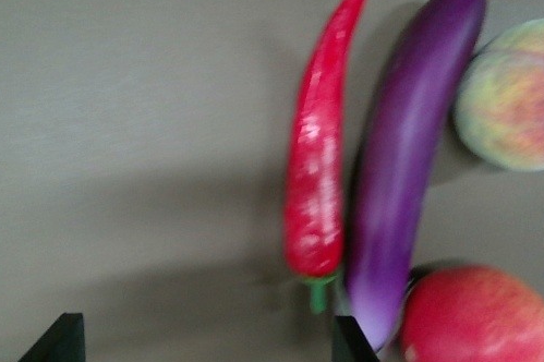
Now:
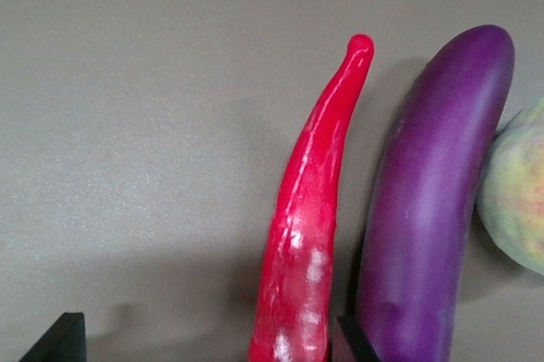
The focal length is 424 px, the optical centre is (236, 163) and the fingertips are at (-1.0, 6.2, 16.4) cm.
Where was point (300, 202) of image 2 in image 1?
[314, 107]
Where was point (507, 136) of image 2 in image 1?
[485, 58]
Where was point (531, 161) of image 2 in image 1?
[499, 83]
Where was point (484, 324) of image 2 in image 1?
[448, 198]
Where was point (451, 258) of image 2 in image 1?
[426, 163]
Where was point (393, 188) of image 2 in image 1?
[389, 112]
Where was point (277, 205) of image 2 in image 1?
[296, 110]
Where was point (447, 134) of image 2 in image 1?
[430, 71]
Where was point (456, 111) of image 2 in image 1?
[438, 53]
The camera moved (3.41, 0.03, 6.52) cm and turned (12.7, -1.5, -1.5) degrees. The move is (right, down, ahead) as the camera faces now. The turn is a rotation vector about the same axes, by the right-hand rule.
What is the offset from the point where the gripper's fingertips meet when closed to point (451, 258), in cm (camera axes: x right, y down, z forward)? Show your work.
In image 1: (426, 163)
Lens distortion: small
Corrected for the turn = (426, 163) rotated by (-12.7, 1.5, 1.5) degrees = (443, 265)
Parallax in x = 443 - 451 = -8 px, too small to triangulate
Estimated depth ≈ 16.1 cm
Right of the camera = (x - centre x) · depth / focal length = (451 - 236) · 16.1 / 424 = 8.2 cm
Down from the camera = (y - centre y) · depth / focal length = (258 - 163) · 16.1 / 424 = 3.6 cm
From the fingertips = (right, down, depth) - fingertips = (8.2, 3.6, 16.1) - (-1.0, 6.2, 16.4) = (9.2, -2.6, -0.3) cm
If I closed now, would that point be between the fingertips? no
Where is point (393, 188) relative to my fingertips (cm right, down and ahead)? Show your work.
In image 1: (389, 112)
Lens distortion: too large to triangulate
Estimated depth ≈ 17.0 cm
Right of the camera = (x - centre x) · depth / focal length = (393 - 236) · 17.0 / 424 = 6.3 cm
Down from the camera = (y - centre y) · depth / focal length = (188 - 163) · 17.0 / 424 = 1.0 cm
From the fingertips = (right, down, depth) - fingertips = (6.3, 1.0, 17.0) - (-1.0, 6.2, 16.4) = (7.3, -5.2, 0.6) cm
If I closed now, would that point be between the fingertips? no
